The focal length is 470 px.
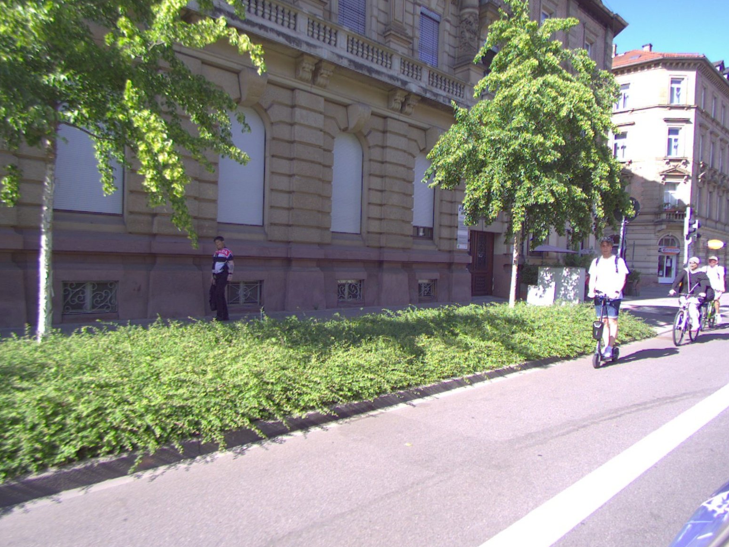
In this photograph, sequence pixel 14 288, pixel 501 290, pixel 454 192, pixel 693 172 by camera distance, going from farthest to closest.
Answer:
1. pixel 693 172
2. pixel 501 290
3. pixel 454 192
4. pixel 14 288

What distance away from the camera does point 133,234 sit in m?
9.47

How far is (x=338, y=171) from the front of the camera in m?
13.4

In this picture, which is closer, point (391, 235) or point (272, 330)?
point (272, 330)

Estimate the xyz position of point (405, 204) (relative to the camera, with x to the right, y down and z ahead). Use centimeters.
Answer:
(126, -208, 1475)

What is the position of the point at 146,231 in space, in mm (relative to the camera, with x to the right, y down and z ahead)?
(-4586, -838, 9631)

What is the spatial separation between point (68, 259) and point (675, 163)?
3884cm

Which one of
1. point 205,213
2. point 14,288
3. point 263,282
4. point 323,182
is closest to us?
point 14,288

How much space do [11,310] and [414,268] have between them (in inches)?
422

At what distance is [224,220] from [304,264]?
234cm

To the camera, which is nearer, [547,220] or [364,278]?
[547,220]

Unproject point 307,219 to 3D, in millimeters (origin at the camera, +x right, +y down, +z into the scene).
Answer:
(-1482, -1371, 12176)

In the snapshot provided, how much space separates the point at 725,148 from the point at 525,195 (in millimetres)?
40336

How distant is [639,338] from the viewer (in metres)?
10.5

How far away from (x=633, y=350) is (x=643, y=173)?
31772mm

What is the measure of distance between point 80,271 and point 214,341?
5.00 m

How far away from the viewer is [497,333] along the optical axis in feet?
26.4

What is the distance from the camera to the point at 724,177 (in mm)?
39910

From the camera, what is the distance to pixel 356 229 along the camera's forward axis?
45.8ft

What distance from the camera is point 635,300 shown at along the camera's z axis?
19746mm

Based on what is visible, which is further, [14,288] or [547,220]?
[547,220]

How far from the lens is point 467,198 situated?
419 inches

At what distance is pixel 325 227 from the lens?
12837 millimetres
